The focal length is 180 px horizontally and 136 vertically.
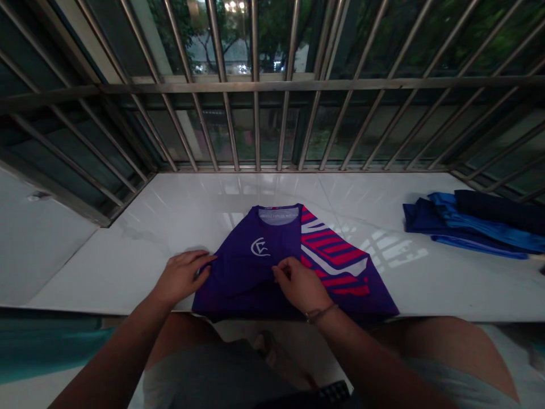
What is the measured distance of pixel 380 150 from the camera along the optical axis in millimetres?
781

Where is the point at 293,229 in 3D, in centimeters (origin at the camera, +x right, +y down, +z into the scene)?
(6.7, 10.6, 59.0)

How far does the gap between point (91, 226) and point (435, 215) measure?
1.10 metres

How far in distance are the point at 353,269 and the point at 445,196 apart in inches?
17.09

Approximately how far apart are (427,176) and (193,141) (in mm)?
2147

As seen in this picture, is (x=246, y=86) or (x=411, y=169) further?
(x=411, y=169)

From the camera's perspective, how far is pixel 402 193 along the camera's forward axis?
3.447ft

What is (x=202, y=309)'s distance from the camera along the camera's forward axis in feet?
1.36

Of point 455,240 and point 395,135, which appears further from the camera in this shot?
point 395,135

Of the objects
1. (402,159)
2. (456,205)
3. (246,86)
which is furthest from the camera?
(402,159)

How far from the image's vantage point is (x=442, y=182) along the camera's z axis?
0.90m

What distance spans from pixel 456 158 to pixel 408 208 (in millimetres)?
527

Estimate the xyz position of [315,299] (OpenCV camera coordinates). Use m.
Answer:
(0.077, 0.231, 0.344)

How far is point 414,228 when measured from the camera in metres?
0.61

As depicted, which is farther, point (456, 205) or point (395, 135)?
point (395, 135)

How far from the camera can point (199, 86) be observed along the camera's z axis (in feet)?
1.62

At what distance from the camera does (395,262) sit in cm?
155.9

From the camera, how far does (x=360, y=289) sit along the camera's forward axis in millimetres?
461

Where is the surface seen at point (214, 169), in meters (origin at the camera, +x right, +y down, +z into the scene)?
(-0.278, -0.222, 0.816)

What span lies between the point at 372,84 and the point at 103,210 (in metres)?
1.04

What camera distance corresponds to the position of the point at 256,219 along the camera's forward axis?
613 mm

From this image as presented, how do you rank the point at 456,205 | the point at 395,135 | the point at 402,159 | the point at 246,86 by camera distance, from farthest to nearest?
1. the point at 402,159
2. the point at 395,135
3. the point at 456,205
4. the point at 246,86

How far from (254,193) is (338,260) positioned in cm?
64.9
